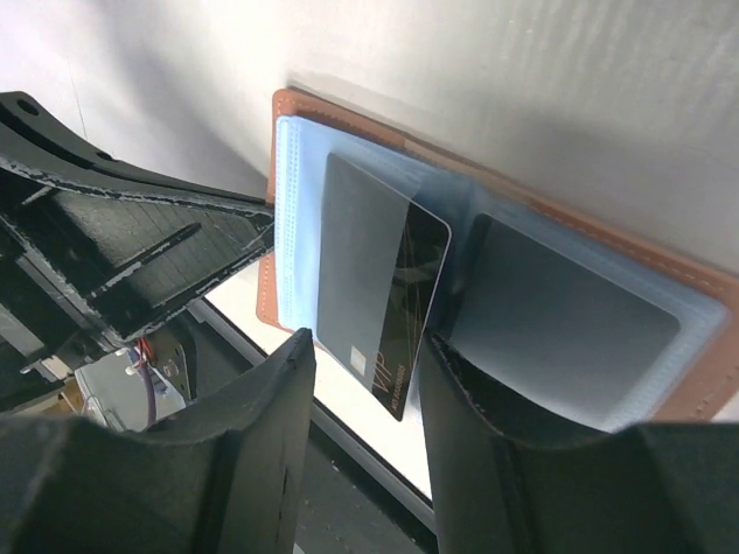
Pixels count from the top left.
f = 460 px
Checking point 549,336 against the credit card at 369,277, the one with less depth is point 549,336.
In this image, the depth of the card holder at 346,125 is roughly 15 centimeters.
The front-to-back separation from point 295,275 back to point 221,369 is 13 centimeters.
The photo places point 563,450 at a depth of 4 centimeters.
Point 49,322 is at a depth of 17 centimeters.
